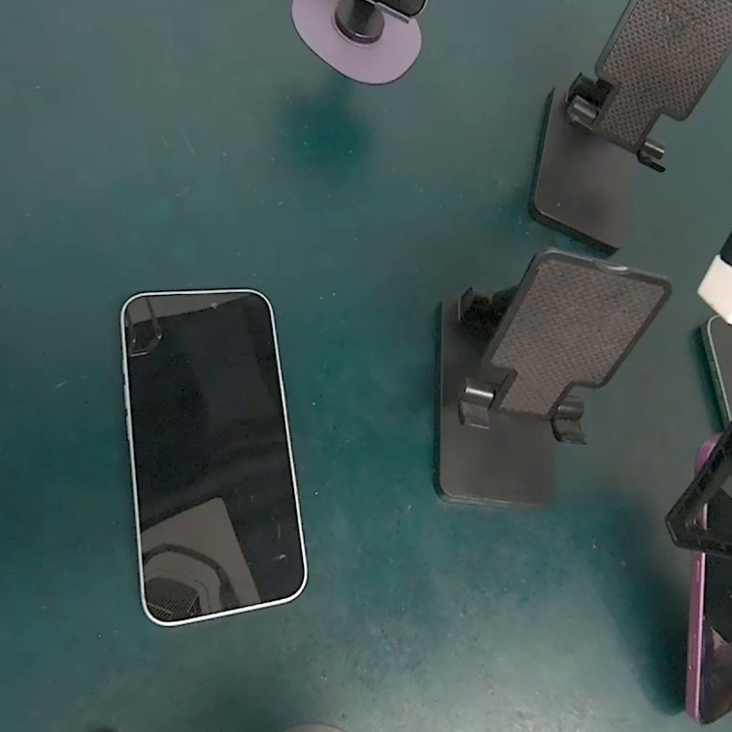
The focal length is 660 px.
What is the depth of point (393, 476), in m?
0.347
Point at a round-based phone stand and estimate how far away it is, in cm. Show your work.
Location: (367, 51)
Endpoints: (292, 6), (411, 62)
Size in pixels = sqrt((411 - 292)**2 + (62 - 6)**2) = 132 px
Physical size ~ 8.2 cm
Depth = focal length * physical size / size in pixels = 660 * 8.2 / 132 = 41.0 cm
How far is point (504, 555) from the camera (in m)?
0.354
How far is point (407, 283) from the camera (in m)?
0.387
